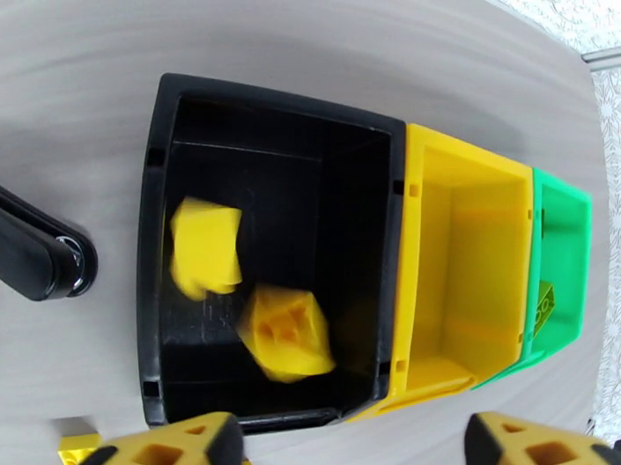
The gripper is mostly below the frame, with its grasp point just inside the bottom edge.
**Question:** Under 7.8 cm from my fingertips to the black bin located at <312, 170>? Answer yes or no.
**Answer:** no

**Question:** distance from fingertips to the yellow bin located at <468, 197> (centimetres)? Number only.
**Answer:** 23.3

